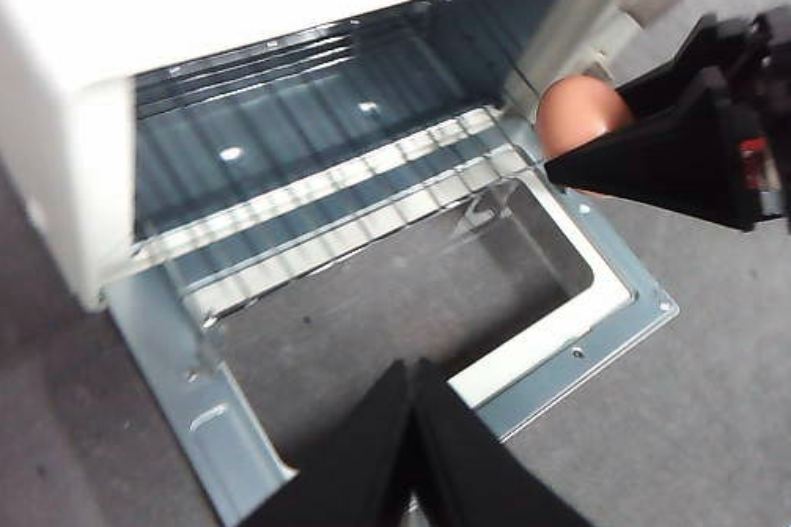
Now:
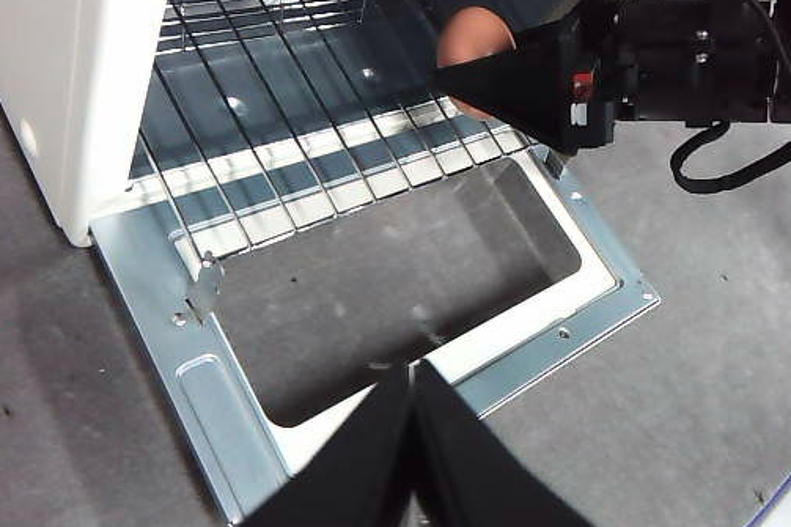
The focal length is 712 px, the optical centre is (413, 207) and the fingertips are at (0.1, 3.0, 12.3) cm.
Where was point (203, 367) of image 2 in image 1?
[216, 420]
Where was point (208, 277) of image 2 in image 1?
[212, 334]
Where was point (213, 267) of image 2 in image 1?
[216, 325]
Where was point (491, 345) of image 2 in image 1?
[506, 370]
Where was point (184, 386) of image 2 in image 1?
[199, 439]
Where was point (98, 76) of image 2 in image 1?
[77, 167]
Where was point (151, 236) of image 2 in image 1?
[161, 295]
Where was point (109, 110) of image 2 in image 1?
[97, 191]
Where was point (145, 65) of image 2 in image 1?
[124, 150]
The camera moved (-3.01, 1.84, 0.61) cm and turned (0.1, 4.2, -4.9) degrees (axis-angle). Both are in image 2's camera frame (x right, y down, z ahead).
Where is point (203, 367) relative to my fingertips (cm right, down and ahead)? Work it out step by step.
Same point in image 1: (216, 420)
Lens distortion: small
Without the rotation = (216, 420) rotated by (-0.1, -4.2, 4.9) degrees = (140, 406)
Parallax in x = 140 − 203 = -63 px
Pixels from centre = 140 − 413 = -273 px
Depth = (focal length × move right − pixels from centre × move ahead) ÷ parallax = (712 × (-3.01) − (-273) × 0.61) ÷ (-63) = (-2143.12 − (-166.53)) ÷ (-63) = -1976.59 ÷ (-63) = 31.4 cm
Right of the camera = (x − centre x) × depth ÷ focal length = (203 − 413) × 31.4 ÷ 712 = -9.3 cm
Down from the camera = (y − centre y) × depth ÷ focal length = (367 − 207) × 31.4 ÷ 712 = 7.1 cm
From the fingertips = (right, down, depth) − fingertips = (-9.3, 7.1, 31.4) − (0.1, 3.0, 12.3) = (-9.4, 4.1, 19.1) cm
Would closing now pinch that exact spot? no
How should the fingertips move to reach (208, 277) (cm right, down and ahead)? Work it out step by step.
Same point in image 1: (212, 334)
Lens distortion: small
Without the rotation = (212, 334) rotated by (-0.1, -4.2, 4.9) degrees = (144, 318)
Parallax in x = 144 − 208 = -64 px
Pixels from centre = 144 − 413 = -269 px
Depth = (focal length × move right − pixels from centre × move ahead) ÷ parallax = (712 × (-3.01) − (-269) × 0.61) ÷ (-64) = (-2143.12 − (-164.09)) ÷ (-64) = -1979.03 ÷ (-64) = 30.9 cm
Right of the camera = (x − centre x) × depth ÷ focal length = (208 − 413) × 30.9 ÷ 712 = -8.9 cm
Down from the camera = (y − centre y) × depth ÷ focal length = (277 − 207) × 30.9 ÷ 712 = 3.0 cm
From the fingertips = (right, down, depth) − fingertips = (-8.9, 3.0, 30.9) − (0.1, 3.0, 12.3) = (-9.0, 0.0, 18.6) cm
Would closing now pinch that exact spot? no
